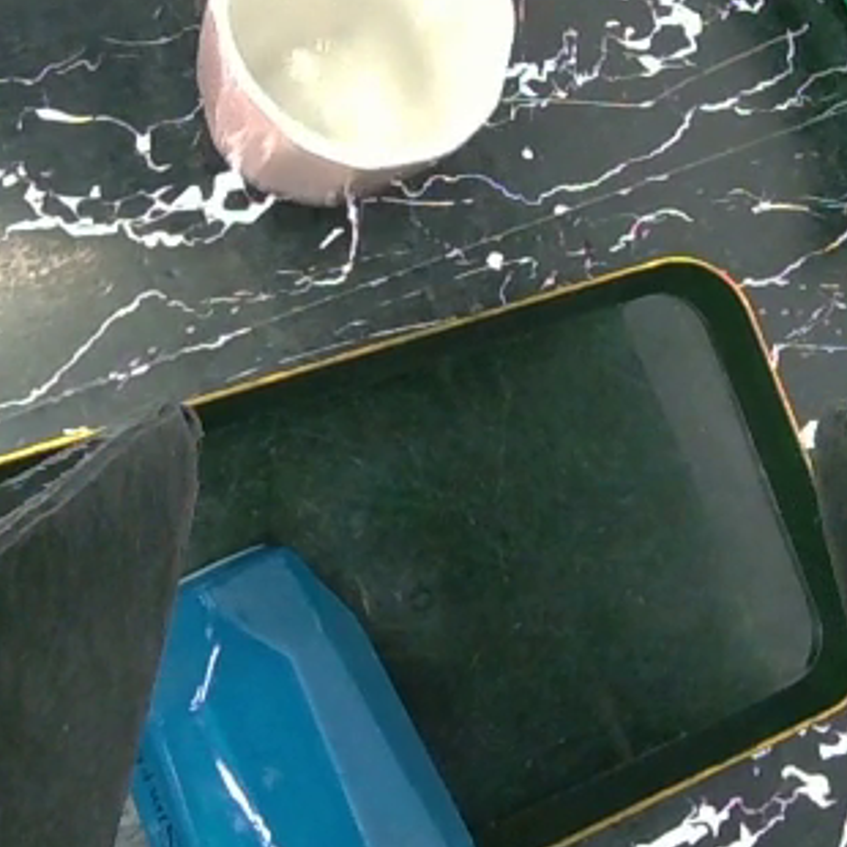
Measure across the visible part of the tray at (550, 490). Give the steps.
True span ≈ 18.6 cm
Edges: (441, 326), (594, 828)
Span in the image = sqrt((594 - 441)^2 + (828 - 326)^2) = 525 px
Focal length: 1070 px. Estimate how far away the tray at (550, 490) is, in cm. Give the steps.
Distance from the camera = focal length * true span / span in the image = 1070 * 18.6 / 525 = 37.9 cm
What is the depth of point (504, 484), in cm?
40.3
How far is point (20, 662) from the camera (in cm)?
9.5
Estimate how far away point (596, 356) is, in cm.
42.6
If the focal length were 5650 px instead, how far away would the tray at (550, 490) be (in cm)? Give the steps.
Distance from the camera = focal length * true span / span in the image = 5650 * 18.6 / 525 = 200.2 cm
